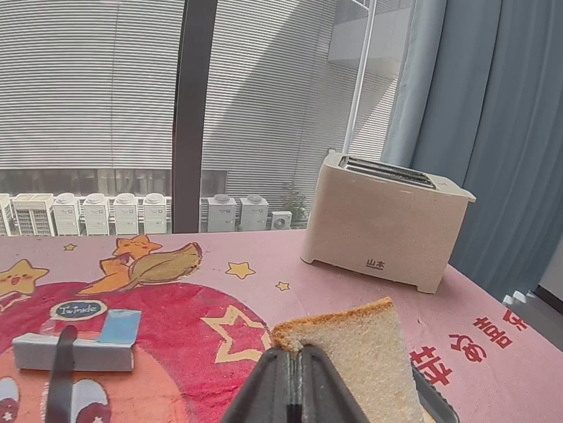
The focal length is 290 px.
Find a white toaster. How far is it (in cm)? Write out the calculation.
Position in the image: (385, 221)
Opposite edges: (312, 203), (456, 240)
Span in the image = sqrt((456 - 312)^2 + (240 - 203)^2) = 149 px
Physical span ≈ 21.6 cm
Depth = focal length * physical span / span in the image = 290 * 21.6 / 149 = 42.0 cm
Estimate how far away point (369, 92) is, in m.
0.84
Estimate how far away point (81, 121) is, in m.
0.62
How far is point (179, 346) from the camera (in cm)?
26.1
